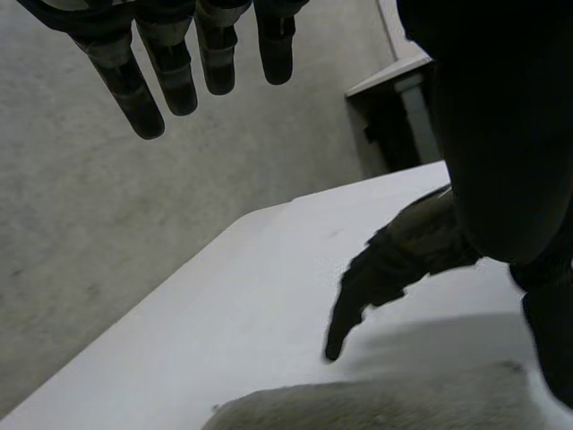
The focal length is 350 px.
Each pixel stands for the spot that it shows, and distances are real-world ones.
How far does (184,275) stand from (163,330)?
0.202 metres

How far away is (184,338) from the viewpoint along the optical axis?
1.559 feet

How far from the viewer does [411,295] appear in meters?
0.359

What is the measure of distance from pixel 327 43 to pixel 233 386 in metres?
1.630

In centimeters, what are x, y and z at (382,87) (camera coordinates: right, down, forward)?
(45.5, -62.5, 167.3)

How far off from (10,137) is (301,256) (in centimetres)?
51.3

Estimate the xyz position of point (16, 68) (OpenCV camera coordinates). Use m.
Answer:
(-0.462, -0.255, 0.594)

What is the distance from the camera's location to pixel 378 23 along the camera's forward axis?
2.350 m

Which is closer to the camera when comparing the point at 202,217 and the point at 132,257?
the point at 132,257

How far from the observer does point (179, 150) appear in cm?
84.4

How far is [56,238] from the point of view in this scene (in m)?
0.600

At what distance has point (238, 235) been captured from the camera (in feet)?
2.681

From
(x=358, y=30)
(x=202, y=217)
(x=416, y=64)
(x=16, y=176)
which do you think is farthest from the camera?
(x=358, y=30)

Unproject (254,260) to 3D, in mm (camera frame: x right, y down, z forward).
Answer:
(-58, 75, 624)

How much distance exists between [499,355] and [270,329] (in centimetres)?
23.3

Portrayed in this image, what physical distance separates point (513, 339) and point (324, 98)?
4.531ft

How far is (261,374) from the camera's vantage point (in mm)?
343

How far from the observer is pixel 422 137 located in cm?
162.3

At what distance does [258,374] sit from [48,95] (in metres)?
0.619

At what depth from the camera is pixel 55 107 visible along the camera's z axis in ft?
2.083

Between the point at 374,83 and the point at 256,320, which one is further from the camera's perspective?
the point at 374,83

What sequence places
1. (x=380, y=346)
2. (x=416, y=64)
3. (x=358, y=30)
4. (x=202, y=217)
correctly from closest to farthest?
(x=380, y=346) → (x=202, y=217) → (x=416, y=64) → (x=358, y=30)

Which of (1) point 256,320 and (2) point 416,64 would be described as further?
(2) point 416,64
